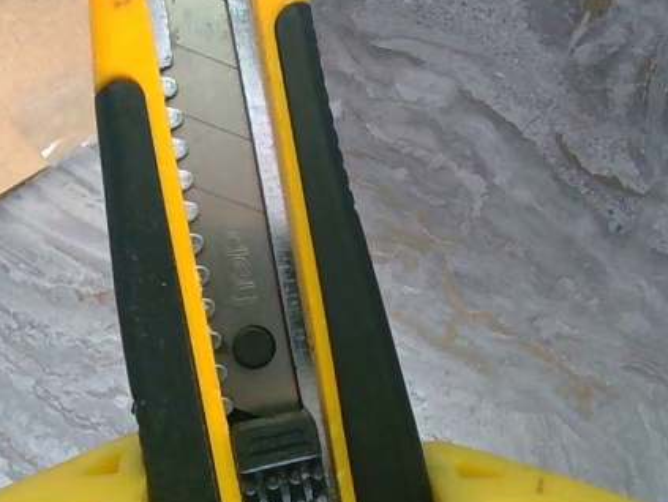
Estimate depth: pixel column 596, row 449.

Roughly 22.4 cm

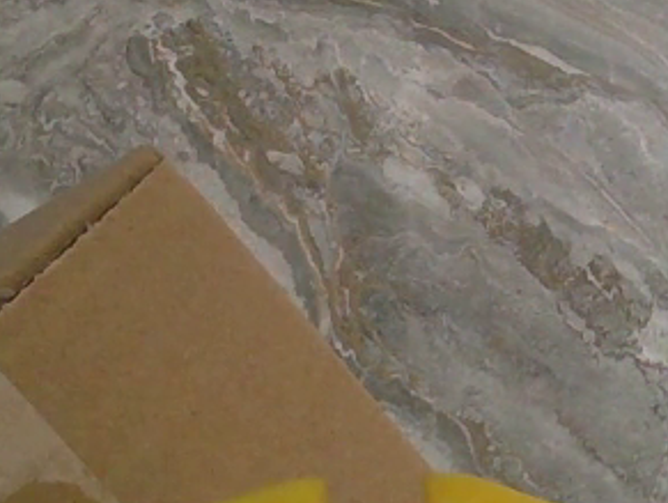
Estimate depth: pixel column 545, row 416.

Roughly 39.8 cm

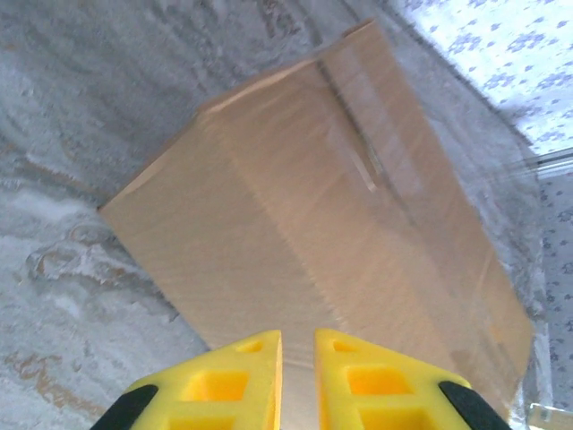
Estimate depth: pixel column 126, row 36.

Roughly 27.1 cm

